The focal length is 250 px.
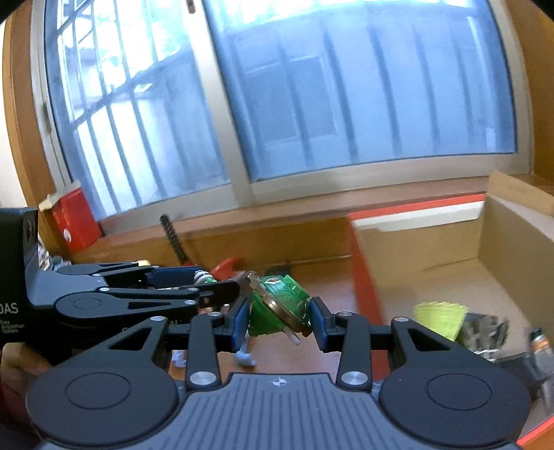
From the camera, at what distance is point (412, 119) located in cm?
53.2

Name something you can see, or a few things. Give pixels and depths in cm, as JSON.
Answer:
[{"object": "small red box", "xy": [74, 220], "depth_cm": 63.3}]

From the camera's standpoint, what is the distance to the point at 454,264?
14.39 inches

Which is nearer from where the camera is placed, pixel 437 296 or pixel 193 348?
pixel 193 348

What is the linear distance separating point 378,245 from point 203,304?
28.5 cm

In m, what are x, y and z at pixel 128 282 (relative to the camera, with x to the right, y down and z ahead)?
(-0.131, 0.035, 0.195)

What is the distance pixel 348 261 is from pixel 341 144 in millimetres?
280

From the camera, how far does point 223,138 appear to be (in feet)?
1.655

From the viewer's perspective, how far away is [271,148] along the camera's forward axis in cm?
53.6

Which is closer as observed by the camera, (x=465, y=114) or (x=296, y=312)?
(x=296, y=312)

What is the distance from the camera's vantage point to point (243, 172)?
537 mm

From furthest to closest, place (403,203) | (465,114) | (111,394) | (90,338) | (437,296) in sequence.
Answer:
(465,114), (403,203), (437,296), (90,338), (111,394)

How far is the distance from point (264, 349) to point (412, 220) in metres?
0.277

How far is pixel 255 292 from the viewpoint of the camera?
0.434ft

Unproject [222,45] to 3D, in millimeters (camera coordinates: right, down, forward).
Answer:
(-121, -420, 425)

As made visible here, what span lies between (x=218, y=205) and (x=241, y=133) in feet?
0.622

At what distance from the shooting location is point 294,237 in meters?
0.469

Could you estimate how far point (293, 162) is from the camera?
0.544 m
